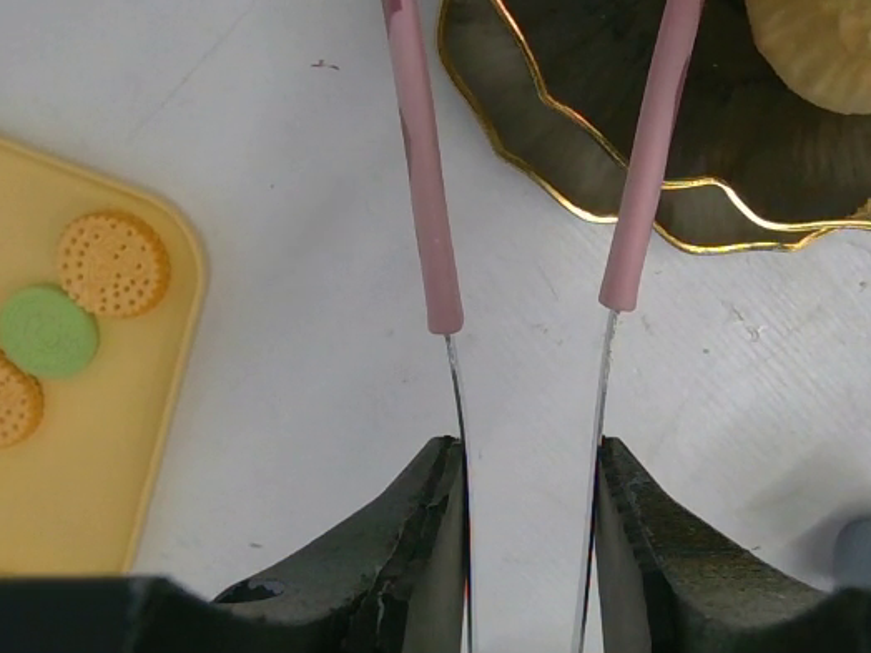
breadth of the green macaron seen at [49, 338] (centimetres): 4.4
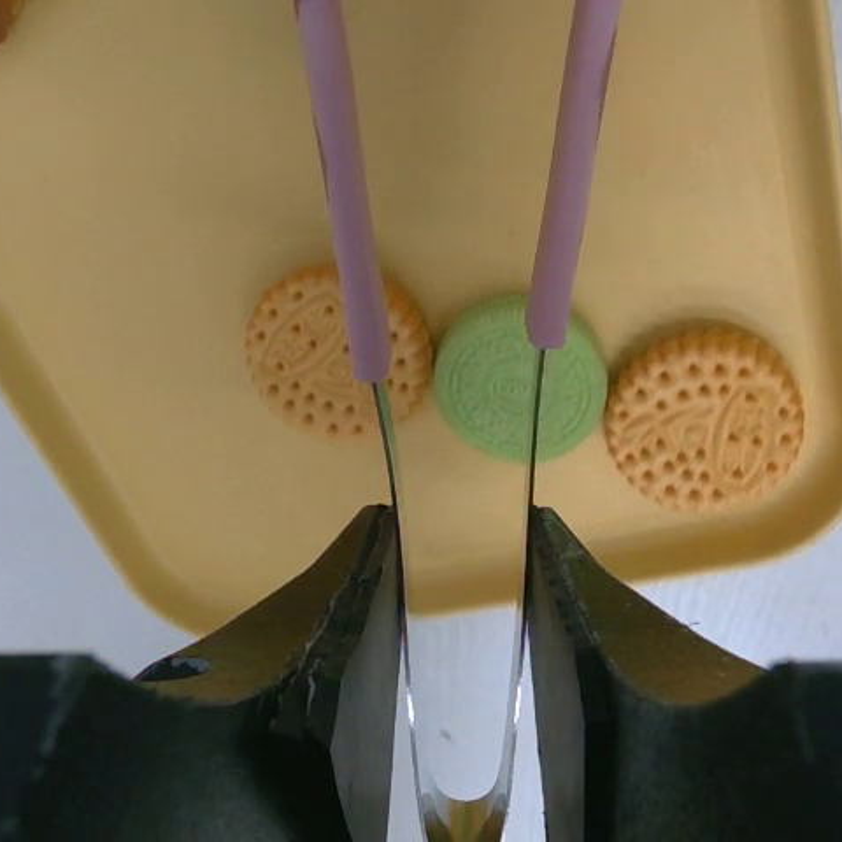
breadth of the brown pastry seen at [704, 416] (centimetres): 4.7
